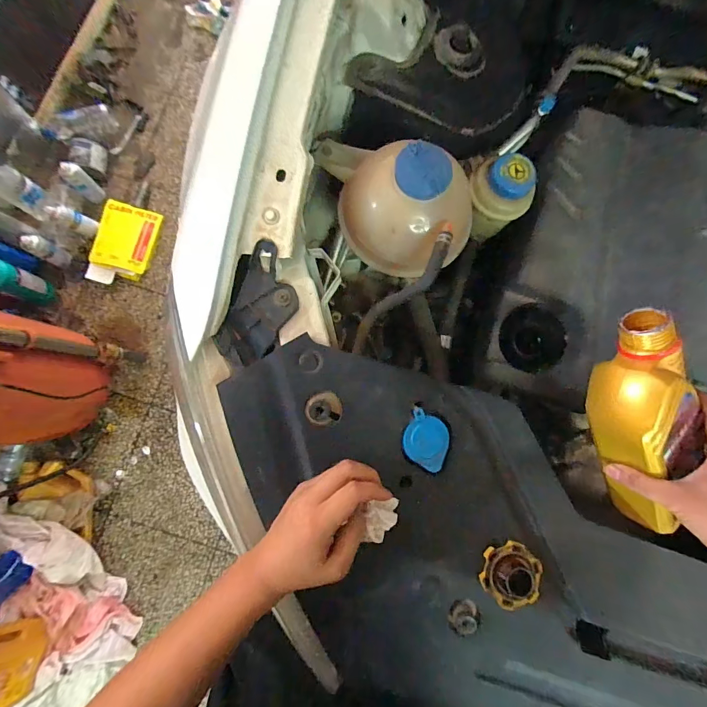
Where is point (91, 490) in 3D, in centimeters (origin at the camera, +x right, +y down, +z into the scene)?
(-85.9, 45.0, 121.8)

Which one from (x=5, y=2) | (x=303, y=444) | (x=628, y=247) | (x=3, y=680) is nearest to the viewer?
(x=303, y=444)

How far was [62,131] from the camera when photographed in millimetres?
1358

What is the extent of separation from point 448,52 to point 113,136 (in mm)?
1465

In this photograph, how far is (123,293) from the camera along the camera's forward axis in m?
1.352

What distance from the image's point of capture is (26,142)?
1289 millimetres

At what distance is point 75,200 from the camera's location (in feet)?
4.552

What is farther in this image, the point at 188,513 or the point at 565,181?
the point at 188,513

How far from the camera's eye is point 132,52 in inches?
58.58

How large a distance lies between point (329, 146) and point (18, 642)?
4.936 feet

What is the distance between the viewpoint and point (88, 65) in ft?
4.688

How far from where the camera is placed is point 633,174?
0.509 m

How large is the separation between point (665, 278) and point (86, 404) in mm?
1613

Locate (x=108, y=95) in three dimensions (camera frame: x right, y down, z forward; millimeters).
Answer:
(-951, -1002, 1440)

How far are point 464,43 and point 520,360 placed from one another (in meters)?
0.429

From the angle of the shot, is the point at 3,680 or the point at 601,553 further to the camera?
the point at 3,680

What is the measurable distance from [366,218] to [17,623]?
1.467m

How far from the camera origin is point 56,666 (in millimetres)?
1075

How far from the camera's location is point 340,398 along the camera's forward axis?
39.5cm

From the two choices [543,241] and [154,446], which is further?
[154,446]

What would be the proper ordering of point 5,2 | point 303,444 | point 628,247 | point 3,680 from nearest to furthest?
point 303,444 < point 628,247 < point 3,680 < point 5,2

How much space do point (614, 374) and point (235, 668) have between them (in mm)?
582

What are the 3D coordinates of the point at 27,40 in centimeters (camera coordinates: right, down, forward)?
(-109.5, -104.9, 124.7)
